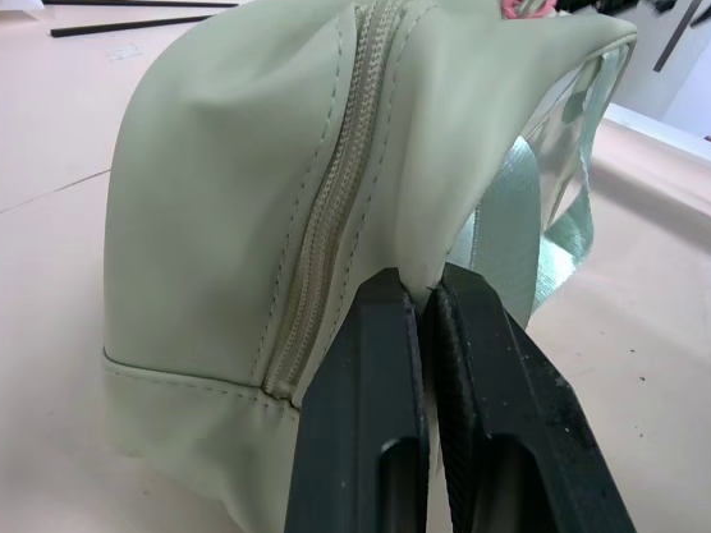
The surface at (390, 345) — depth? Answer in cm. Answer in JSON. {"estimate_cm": 6.8}
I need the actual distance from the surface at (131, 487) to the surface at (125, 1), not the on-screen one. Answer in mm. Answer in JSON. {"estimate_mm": 514}
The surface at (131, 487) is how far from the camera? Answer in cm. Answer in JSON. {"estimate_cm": 15.8}
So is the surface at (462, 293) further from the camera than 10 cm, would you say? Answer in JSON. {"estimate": false}
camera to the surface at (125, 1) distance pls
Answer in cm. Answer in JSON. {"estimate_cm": 50.9}
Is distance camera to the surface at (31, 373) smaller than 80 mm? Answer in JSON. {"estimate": false}
